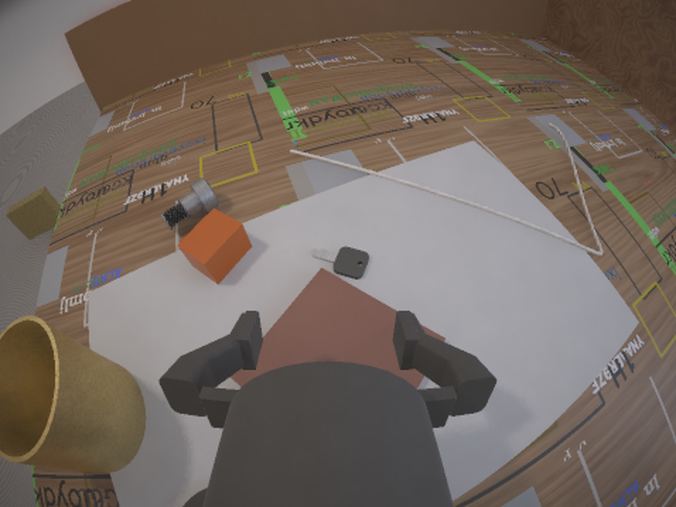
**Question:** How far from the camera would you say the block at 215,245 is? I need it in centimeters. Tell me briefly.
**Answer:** The range from the camera to the block at 215,245 is 22 cm.

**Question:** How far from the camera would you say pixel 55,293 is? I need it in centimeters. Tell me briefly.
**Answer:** The range from the camera to pixel 55,293 is 23 cm.

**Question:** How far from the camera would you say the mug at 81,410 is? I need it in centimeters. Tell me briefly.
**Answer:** The range from the camera to the mug at 81,410 is 11 cm.

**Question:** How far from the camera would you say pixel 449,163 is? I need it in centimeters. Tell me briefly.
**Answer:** The range from the camera to pixel 449,163 is 30 cm.

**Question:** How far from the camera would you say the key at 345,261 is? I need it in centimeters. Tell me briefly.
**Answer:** The range from the camera to the key at 345,261 is 23 cm.

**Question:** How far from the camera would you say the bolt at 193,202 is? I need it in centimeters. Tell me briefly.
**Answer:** The range from the camera to the bolt at 193,202 is 25 cm.

